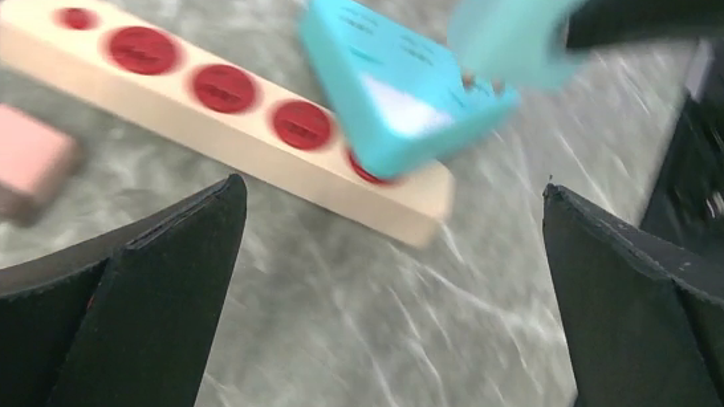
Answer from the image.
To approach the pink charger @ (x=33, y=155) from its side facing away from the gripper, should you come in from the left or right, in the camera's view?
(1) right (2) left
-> (2) left
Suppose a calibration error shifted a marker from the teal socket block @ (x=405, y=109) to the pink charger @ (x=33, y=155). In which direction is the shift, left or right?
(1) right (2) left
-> (2) left
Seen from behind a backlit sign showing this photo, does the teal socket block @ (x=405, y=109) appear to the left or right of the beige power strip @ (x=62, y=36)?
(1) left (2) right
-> (1) left
